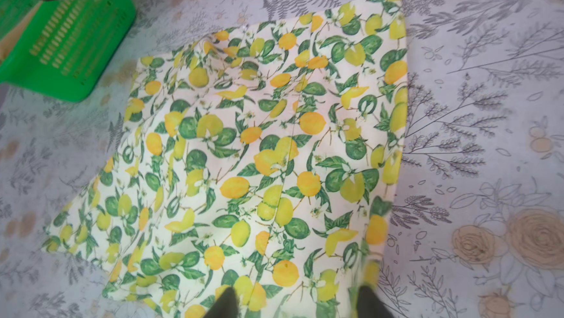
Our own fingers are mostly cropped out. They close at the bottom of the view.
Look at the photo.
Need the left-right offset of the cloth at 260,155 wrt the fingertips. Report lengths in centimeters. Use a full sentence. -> To be in line with the cloth at 260,155, the fingertips should slide 3.7 centimeters to the left.
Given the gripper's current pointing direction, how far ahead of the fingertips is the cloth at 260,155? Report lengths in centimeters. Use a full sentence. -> Ignoring sideways offset, the cloth at 260,155 is ahead of the fingertips along the gripper's axis by 12.8 centimeters.
